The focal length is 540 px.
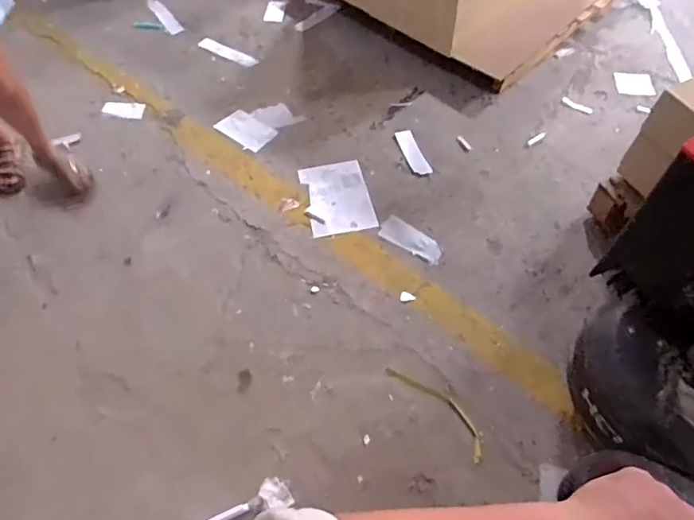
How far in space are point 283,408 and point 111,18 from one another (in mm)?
1831

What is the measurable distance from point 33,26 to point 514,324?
2.216 metres

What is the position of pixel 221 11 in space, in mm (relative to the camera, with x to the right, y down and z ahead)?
(-543, -1077, 2335)

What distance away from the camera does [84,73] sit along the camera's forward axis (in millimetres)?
2245

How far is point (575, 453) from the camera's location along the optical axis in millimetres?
1286

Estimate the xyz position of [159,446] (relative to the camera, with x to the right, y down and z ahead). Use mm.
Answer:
(-462, 460, 1328)

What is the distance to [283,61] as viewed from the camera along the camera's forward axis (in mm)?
2109

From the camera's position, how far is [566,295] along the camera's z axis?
5.092 ft

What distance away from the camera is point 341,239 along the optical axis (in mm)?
1697

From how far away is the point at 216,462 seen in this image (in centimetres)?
131.8

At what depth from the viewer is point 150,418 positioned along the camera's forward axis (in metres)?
1.363

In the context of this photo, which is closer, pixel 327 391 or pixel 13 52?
pixel 327 391

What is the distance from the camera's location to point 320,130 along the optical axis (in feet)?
6.283

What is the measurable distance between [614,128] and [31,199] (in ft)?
6.653

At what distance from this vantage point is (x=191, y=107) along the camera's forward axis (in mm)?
1975

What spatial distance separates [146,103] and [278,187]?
655mm

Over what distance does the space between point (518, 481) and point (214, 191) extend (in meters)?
1.232

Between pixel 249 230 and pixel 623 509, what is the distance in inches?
56.88

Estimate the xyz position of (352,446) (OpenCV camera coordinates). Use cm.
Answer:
(1.3, 46.6, 134.7)

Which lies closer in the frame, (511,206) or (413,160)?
(511,206)

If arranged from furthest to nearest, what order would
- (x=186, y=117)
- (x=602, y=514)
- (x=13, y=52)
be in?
(x=13, y=52)
(x=186, y=117)
(x=602, y=514)

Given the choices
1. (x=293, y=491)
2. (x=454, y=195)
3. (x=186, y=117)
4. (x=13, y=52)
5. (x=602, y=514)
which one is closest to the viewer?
(x=602, y=514)
